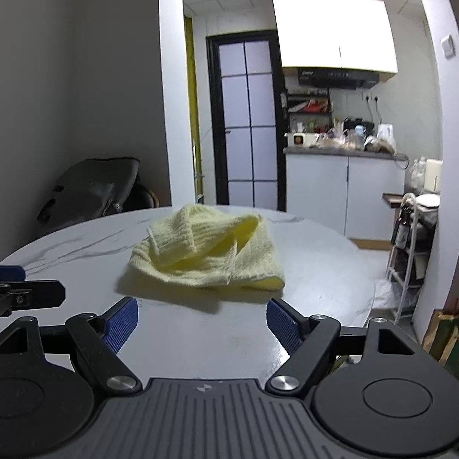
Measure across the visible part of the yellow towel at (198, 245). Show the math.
Physical size ≈ 16.3 cm
Opposite edges: (139, 243), (274, 249)
Apparent size = sqrt((274 - 139)^2 + (249 - 243)^2) = 135 px
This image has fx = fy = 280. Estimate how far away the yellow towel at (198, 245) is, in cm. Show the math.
Distance from the camera = focal length * physical size / apparent size = 280 * 16.3 / 135 = 33.8 cm
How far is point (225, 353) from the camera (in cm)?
19.5
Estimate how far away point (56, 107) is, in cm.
98.5
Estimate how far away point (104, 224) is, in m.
0.563
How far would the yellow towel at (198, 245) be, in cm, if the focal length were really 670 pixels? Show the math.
Distance from the camera = focal length * physical size / apparent size = 670 * 16.3 / 135 = 80.9 cm
